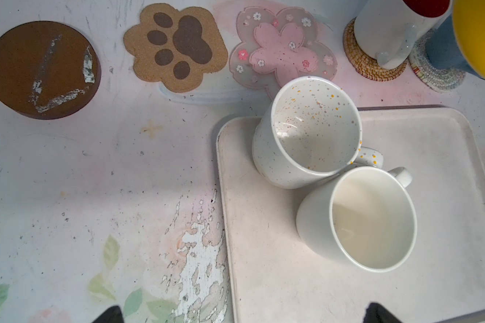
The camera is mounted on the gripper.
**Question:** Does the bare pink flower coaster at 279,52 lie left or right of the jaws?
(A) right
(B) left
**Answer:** A

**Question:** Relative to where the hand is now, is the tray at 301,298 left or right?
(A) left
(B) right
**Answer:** B

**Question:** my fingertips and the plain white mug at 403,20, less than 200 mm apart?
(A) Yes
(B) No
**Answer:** B

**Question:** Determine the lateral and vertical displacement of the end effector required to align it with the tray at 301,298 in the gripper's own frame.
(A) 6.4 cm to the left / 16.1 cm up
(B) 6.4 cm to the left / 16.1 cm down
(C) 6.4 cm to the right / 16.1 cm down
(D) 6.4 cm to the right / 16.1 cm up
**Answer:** C

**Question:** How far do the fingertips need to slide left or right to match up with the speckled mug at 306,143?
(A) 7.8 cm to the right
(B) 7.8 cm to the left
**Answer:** A

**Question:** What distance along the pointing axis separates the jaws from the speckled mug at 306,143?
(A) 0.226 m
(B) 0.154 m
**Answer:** A

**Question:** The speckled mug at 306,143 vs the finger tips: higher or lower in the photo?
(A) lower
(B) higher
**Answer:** B

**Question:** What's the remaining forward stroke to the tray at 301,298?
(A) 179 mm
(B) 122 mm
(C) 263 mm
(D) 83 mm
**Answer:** B

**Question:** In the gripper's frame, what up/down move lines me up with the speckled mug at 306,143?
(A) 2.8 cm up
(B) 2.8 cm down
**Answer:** B

